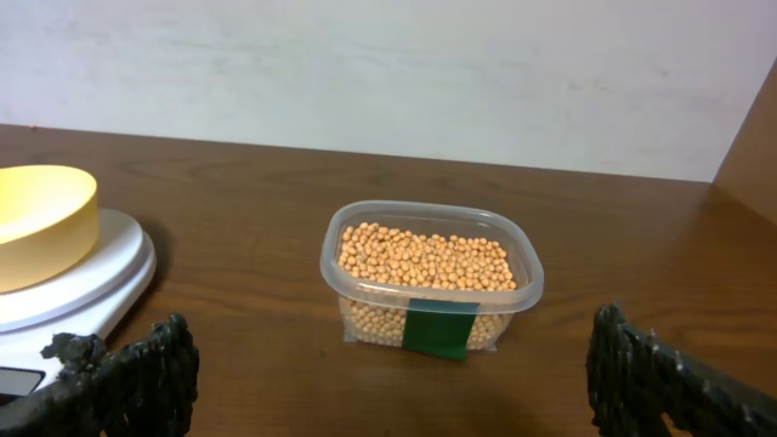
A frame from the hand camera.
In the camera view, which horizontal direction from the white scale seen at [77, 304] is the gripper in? right
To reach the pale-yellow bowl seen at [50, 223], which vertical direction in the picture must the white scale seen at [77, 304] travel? up
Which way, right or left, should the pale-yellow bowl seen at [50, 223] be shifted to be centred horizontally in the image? right
